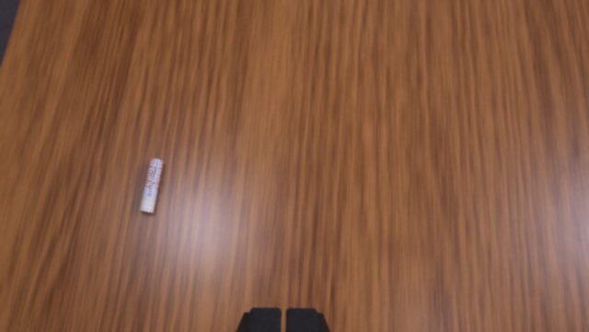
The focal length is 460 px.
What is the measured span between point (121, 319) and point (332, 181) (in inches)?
7.77

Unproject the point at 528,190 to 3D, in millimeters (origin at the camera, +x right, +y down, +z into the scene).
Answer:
(200, 21, 391)

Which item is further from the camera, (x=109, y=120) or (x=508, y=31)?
(x=508, y=31)

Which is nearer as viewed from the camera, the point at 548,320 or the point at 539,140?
the point at 548,320

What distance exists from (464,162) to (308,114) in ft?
0.464

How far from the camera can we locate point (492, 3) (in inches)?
17.65

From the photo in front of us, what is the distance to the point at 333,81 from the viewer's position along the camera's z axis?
415mm

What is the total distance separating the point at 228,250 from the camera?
365mm

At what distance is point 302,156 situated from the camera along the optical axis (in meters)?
0.392

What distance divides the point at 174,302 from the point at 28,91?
22.5 cm

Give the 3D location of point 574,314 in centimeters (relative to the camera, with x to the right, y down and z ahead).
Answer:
(22.1, 11.7, 36.1)

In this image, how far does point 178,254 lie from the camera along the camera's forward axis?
36.3 cm

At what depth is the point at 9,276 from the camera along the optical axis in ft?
1.158

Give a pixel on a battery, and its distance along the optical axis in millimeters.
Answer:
[151, 186], 368 millimeters

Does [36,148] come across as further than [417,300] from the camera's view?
Yes

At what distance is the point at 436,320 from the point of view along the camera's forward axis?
0.355m

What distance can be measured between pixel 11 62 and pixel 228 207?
0.781 ft

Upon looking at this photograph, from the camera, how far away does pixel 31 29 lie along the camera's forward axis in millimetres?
420
